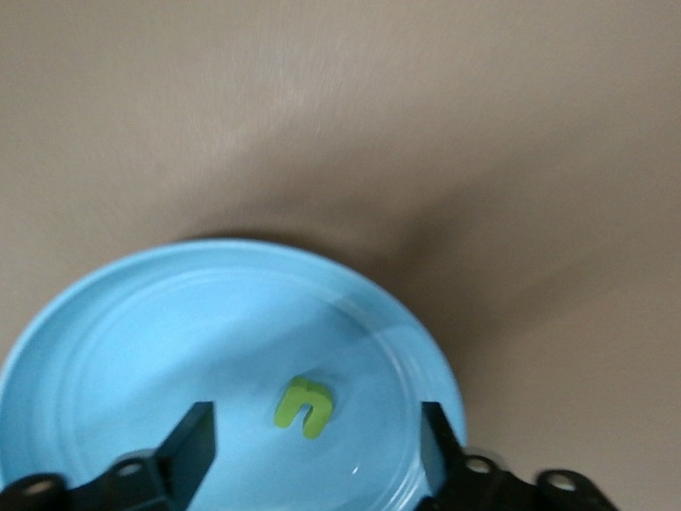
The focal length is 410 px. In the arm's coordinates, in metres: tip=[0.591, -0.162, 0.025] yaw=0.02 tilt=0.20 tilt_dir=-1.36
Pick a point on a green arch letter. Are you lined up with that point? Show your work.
Green arch letter: at (301, 393)
Going straight down, the gripper lands at: (318, 387)
Gap right in the picture ≈ -0.008 m
Gap up in the picture ≈ -0.002 m
Picture right, in the arm's axes = (cos(yaw), sin(yaw)) = (cos(0.02), sin(0.02)) = (1.000, 0.020)
Picture up, in the arm's axes = (-sin(yaw), cos(yaw)) = (-0.020, 1.000)
Move = gap right × picture right + gap up × picture up = -0.008 × (1.000, 0.020) + (-0.002) × (-0.020, 1.000) = (-0.008, -0.002) m
New position = tip + move = (0.591, -0.162) + (-0.008, -0.002) = (0.583, -0.164) m
Distance to move = √((-0.008)² + (-0.002)²) = 0.008 m
Lined up (within 0.02 m)? 0.008 < 0.02, so yes
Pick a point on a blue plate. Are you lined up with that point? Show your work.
Blue plate: at (178, 325)
Going straight down, the gripper lands at: (318, 387)
Gap right in the picture ≈ -0.060 m
Gap up in the picture ≈ 0.030 m
Picture right, in the arm's axes = (cos(yaw), sin(yaw)) = (cos(0.02), sin(0.02)) = (1.000, 0.020)
Picture up, in the arm's axes = (-sin(yaw), cos(yaw)) = (-0.020, 1.000)
Move = gap right × picture right + gap up × picture up = -0.060 × (1.000, 0.020) + 0.030 × (-0.020, 1.000) = (-0.061, 0.029) m
New position = tip + move = (0.591, -0.162) + (-0.061, 0.029) = (0.530, -0.133) m
Distance to move = √((-0.061)² + 0.029²) = 0.068 m
Lined up (within 0.02 m)? 0.068 ≥ 0.02, so no
